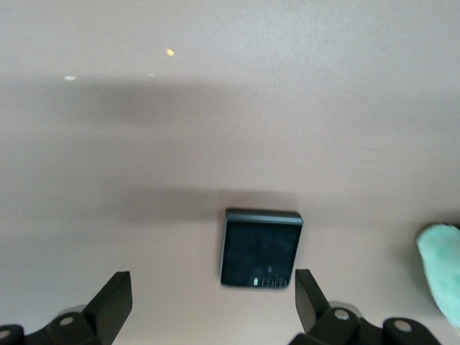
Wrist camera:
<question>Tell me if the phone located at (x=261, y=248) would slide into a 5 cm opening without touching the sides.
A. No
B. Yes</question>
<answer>A</answer>
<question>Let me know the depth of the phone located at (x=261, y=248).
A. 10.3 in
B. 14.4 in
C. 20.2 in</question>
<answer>A</answer>
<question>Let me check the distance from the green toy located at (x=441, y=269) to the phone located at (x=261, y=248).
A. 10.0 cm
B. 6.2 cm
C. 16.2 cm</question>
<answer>C</answer>
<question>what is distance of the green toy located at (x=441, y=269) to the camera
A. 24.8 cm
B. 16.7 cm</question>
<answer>A</answer>
